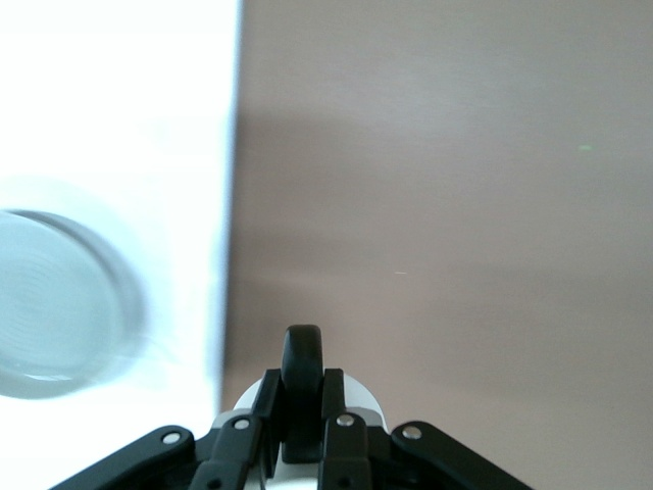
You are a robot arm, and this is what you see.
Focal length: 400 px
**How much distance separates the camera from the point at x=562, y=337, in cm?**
37.2 cm.

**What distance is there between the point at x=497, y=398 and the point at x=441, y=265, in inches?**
6.3 in.

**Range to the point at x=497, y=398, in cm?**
39.6 cm.

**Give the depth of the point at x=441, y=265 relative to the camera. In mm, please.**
351 mm.

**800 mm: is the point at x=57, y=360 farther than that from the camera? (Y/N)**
N.

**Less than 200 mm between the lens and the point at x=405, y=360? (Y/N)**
N.

